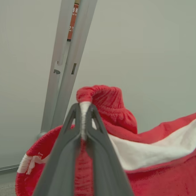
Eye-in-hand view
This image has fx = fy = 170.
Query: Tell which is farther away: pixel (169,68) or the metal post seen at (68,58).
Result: Pixel (169,68).
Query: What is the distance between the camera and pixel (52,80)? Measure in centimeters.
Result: Approx. 44.4 centimeters.
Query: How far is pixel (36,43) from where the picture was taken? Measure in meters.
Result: Approx. 0.367 meters.
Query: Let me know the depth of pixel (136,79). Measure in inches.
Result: Approx. 23.1 inches.
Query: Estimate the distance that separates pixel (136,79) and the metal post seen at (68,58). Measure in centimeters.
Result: Approx. 26.7 centimeters.
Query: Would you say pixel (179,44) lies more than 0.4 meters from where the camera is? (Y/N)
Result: Y.
